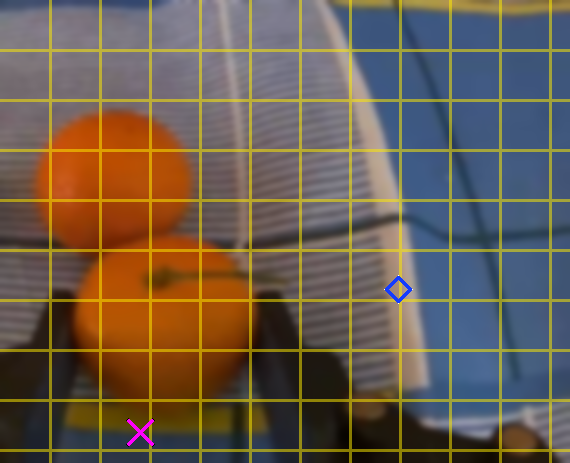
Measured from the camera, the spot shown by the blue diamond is 4.9 in away.
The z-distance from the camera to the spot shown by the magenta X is 4.5 in.
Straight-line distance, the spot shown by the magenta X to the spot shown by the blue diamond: 2.7 in.
